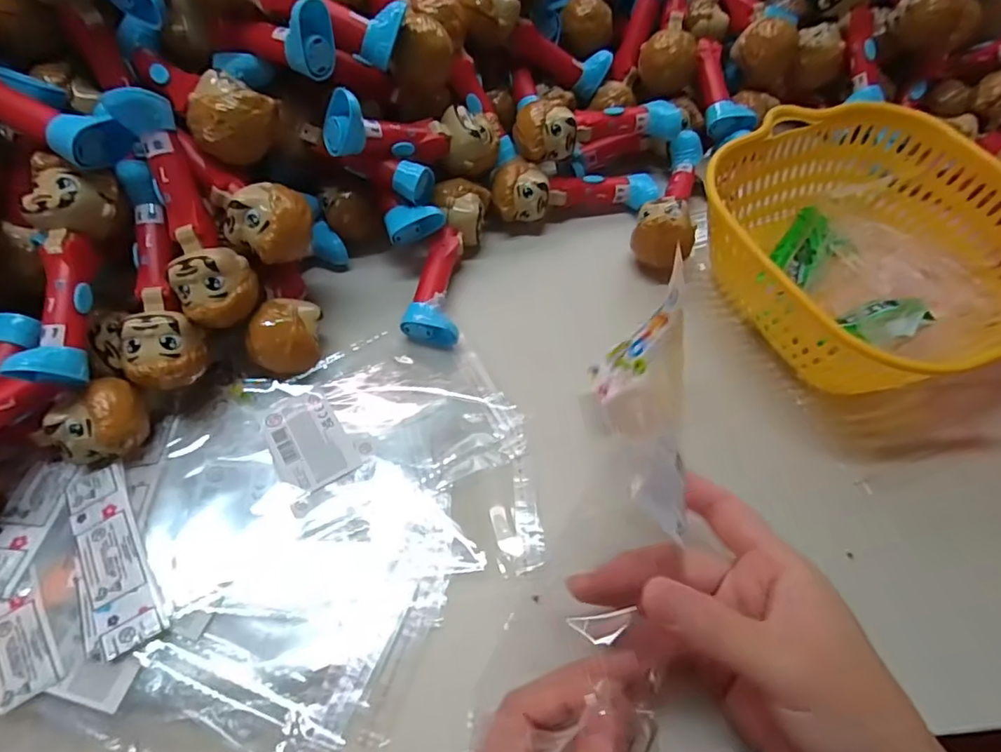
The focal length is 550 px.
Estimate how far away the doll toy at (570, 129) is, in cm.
40.9
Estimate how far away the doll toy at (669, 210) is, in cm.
41.4
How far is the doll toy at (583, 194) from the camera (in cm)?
41.9
